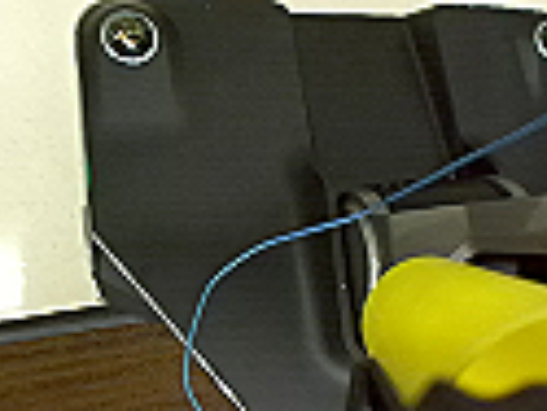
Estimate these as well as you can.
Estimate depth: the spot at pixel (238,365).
36.3 cm.
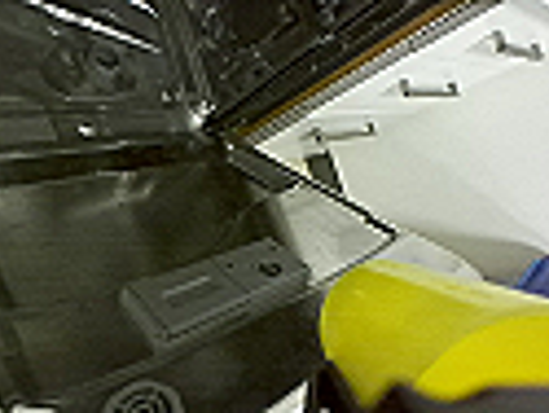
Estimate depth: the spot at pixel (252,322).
35.8 cm.
